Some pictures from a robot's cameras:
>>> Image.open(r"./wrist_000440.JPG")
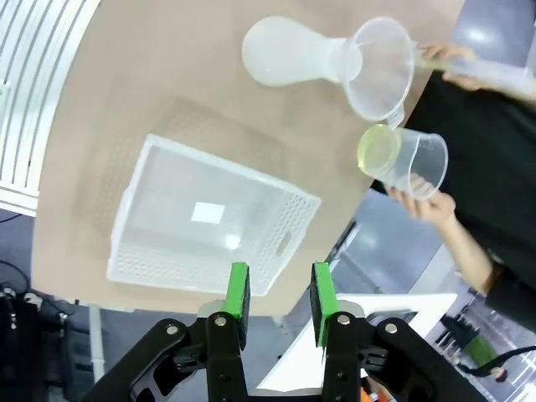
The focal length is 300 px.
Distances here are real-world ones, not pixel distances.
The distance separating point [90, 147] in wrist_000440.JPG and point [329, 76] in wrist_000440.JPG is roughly 31.4 centimetres.
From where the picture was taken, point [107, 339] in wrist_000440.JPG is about 158.3 centimetres away.
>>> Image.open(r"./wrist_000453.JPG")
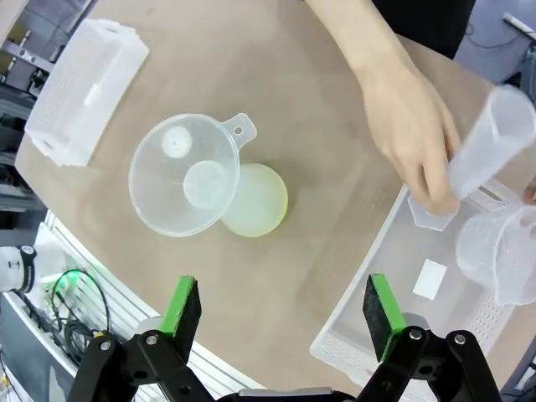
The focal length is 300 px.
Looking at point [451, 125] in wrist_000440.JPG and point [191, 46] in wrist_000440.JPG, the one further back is point [451, 125] in wrist_000440.JPG.
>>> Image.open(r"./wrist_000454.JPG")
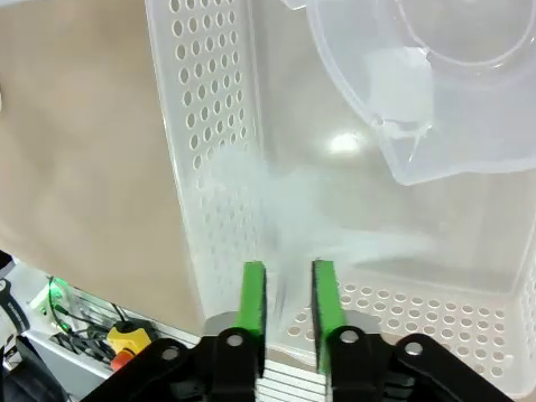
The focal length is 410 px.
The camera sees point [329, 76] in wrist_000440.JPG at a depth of 28.4 centimetres.
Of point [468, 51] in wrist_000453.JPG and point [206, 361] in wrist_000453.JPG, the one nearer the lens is point [206, 361] in wrist_000453.JPG.
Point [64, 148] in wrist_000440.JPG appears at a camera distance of 33.7 centimetres.
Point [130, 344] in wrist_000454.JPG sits 68.9 centimetres from the camera.
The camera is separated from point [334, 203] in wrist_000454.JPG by 26.9 centimetres.
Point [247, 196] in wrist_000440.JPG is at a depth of 51.0 centimetres.
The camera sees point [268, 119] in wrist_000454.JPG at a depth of 26.0 centimetres.
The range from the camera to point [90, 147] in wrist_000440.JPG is 35.5 centimetres.
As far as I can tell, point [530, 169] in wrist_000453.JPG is 34.1 centimetres from the camera.
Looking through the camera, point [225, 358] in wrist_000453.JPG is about 43.0 centimetres away.
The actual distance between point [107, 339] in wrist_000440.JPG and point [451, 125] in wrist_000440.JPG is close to 201.2 centimetres.
